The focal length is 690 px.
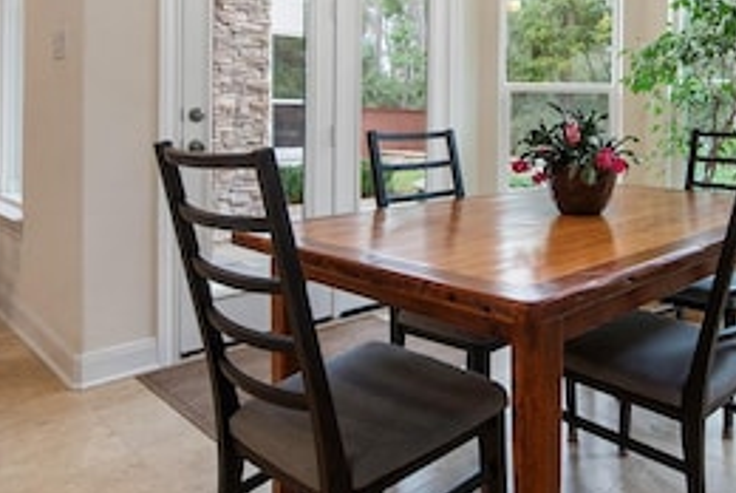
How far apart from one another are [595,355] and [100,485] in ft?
4.67

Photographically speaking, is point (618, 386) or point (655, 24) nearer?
point (618, 386)

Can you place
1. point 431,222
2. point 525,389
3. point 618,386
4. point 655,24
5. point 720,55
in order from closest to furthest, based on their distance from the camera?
point 525,389
point 618,386
point 431,222
point 720,55
point 655,24

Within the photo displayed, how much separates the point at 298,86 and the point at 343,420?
217 cm

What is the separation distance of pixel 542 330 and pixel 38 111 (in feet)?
8.92

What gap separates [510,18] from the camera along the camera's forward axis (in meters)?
3.97

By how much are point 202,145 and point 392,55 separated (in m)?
1.20

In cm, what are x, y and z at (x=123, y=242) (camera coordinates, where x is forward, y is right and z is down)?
(290, -90, -5)

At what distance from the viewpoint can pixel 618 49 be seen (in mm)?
3828

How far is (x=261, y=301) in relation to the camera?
10.9 feet

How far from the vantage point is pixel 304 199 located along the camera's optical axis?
345cm

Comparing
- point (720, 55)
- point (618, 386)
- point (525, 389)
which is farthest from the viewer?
point (720, 55)

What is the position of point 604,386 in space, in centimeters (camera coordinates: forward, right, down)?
(163, 57, 32)

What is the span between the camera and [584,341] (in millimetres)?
1761

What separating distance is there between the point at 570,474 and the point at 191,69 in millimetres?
2091

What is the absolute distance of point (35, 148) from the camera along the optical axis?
3250 millimetres

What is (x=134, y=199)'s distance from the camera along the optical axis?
9.51 feet

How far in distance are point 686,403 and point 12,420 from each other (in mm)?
2202

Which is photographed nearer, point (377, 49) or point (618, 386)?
point (618, 386)

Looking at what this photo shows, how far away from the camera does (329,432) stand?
127 cm

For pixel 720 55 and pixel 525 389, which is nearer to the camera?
pixel 525 389

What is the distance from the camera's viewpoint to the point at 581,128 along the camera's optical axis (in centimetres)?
193

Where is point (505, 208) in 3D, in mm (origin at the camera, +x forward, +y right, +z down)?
(2137, 444, -128)
